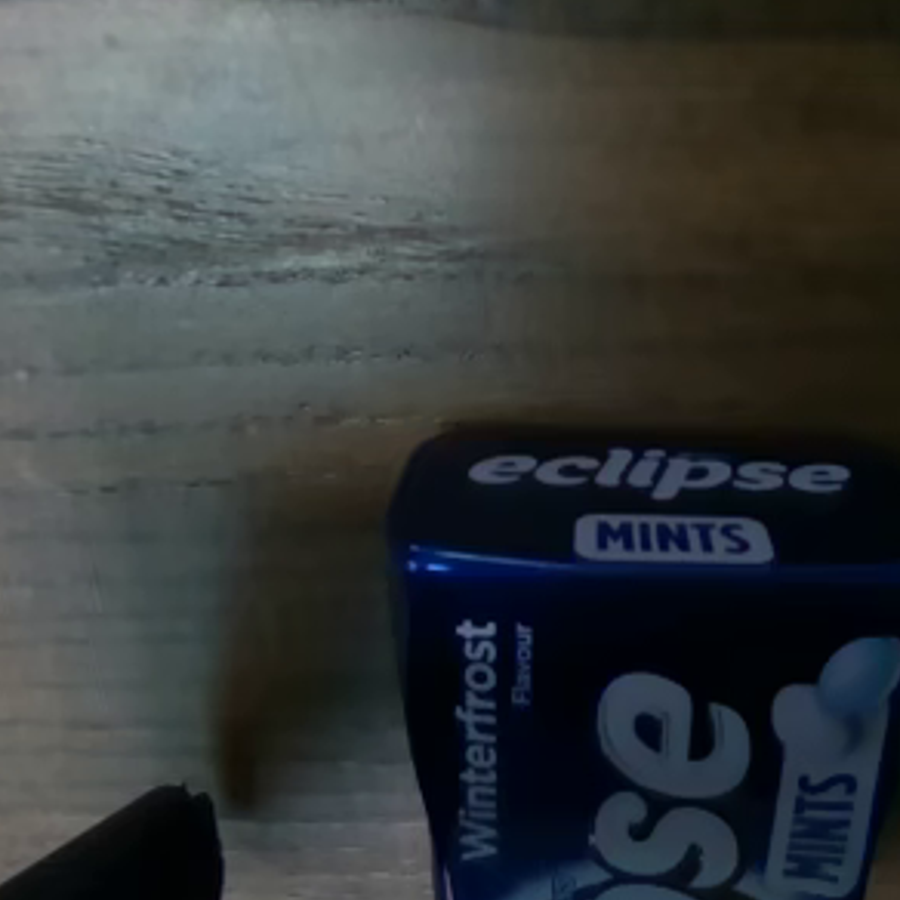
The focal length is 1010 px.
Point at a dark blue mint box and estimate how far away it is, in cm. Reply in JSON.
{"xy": [676, 587], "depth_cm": 6.5}
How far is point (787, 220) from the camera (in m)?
0.08
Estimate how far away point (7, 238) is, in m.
0.08
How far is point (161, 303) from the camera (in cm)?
8.1
